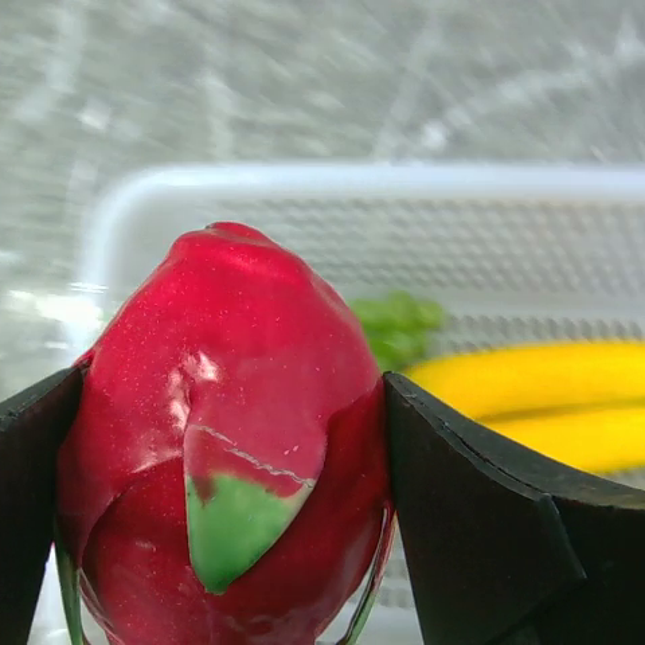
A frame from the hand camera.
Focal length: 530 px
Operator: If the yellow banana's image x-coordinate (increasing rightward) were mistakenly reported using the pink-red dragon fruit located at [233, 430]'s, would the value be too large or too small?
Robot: too small
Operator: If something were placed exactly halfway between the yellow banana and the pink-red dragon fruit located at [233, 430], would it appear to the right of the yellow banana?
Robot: no
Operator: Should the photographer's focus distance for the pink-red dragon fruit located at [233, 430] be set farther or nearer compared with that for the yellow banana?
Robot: nearer
